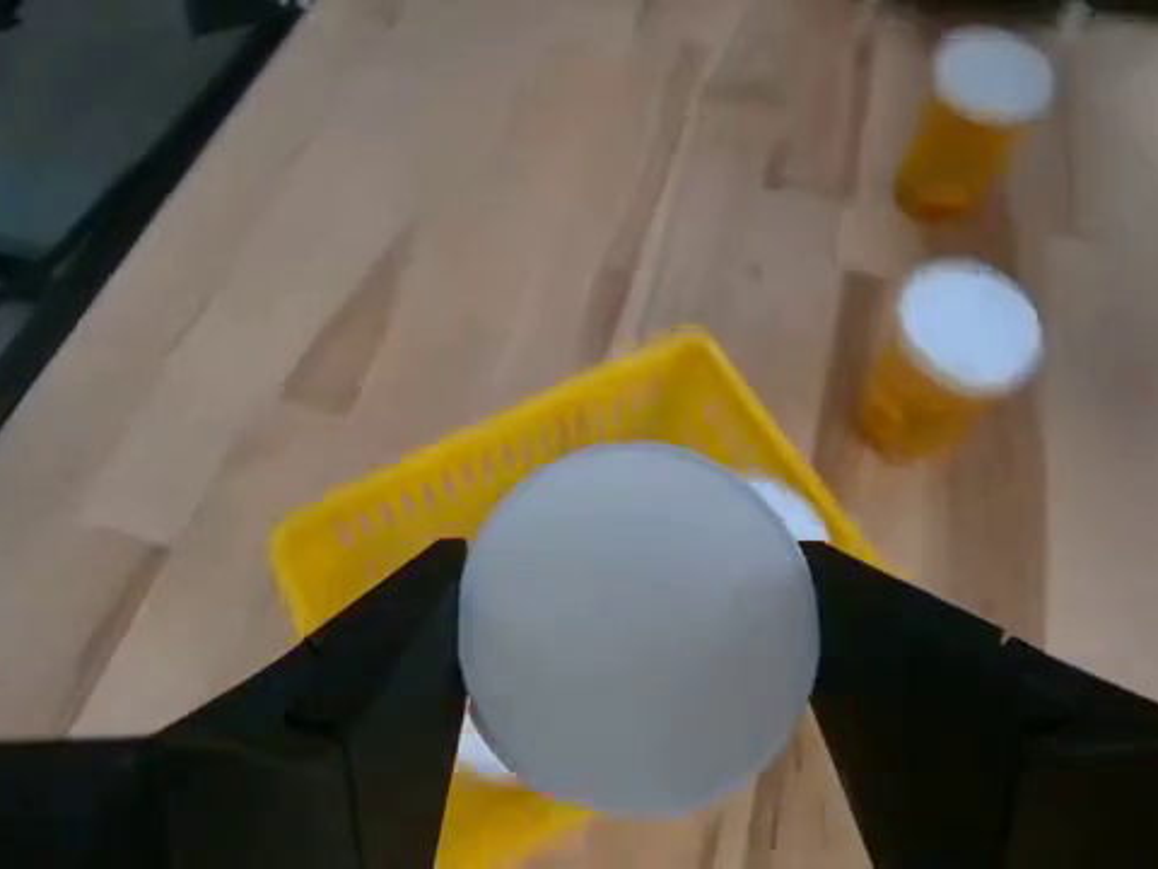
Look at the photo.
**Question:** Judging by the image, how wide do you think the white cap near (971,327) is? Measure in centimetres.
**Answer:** ~4.7 centimetres.

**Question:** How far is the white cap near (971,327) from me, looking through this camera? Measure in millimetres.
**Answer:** ~252 millimetres.

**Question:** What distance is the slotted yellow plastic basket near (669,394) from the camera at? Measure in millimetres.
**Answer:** ~270 millimetres.

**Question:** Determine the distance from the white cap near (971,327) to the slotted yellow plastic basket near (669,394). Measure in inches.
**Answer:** ~3.9 inches.

